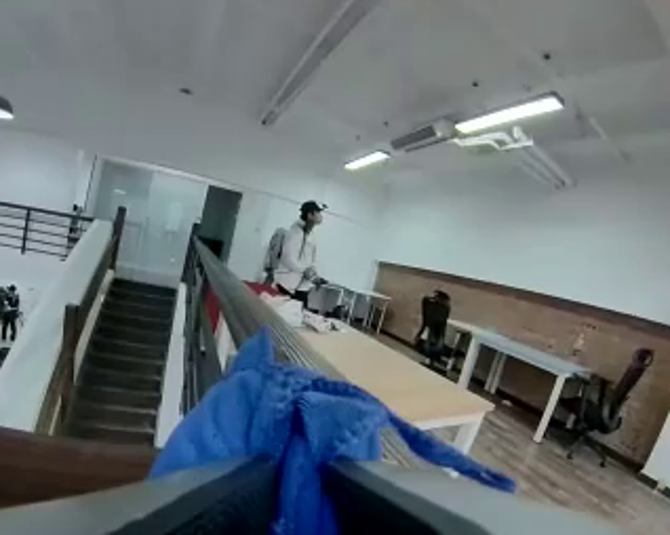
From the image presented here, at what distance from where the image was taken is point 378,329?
6303 millimetres

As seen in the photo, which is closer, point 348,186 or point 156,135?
point 156,135

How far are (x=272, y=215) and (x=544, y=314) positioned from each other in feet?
15.917

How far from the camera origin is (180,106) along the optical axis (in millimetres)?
5050

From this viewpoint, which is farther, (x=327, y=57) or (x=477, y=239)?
(x=477, y=239)

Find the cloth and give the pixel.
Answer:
[289,474]

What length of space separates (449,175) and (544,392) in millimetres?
3662

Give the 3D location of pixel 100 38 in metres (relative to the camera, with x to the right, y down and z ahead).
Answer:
(-3.283, -3.457, 3.402)

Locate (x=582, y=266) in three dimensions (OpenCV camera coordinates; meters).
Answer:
(2.872, -0.064, 3.262)

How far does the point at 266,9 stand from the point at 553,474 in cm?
528.3

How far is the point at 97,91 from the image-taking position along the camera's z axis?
4.338m

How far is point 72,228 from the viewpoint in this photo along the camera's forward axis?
188.39 inches

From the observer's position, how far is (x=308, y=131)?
5822 millimetres

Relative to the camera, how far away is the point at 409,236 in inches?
237.18

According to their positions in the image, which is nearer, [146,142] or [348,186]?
[146,142]

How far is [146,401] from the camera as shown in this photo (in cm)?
368.4

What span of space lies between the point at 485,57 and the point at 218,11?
9.507 ft

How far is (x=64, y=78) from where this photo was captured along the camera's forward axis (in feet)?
13.051
